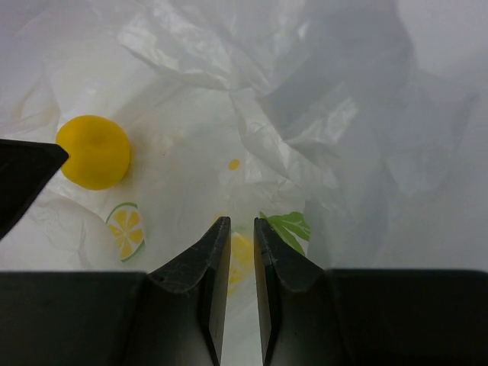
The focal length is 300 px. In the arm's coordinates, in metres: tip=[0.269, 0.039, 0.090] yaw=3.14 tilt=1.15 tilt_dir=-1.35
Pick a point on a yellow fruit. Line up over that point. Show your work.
Yellow fruit: pixel (97, 145)
Spot straight below the gripper: (295, 234)
Gap right in the image: about -0.175 m
Gap up in the image: about 0.086 m
Image right, in the arm's axes = (cos(yaw), sin(yaw)) = (cos(3.14), sin(3.14)) = (-1.000, 0.002)
Image up, in the arm's axes = (-sin(yaw), cos(yaw)) = (-0.002, -1.000)
Move = gap right * image right + gap up * image up = -0.175 * (-1.000, 0.002) + 0.086 * (-0.002, -1.000) = (0.175, -0.086) m
New position = tip + move = (0.269, 0.039) + (0.175, -0.086) = (0.444, -0.047) m
Length of the move = sqrt(0.175^2 + (-0.086)^2) = 0.195 m
Lined up before moving (within 0.02 m)? 0.195 >= 0.02, so no
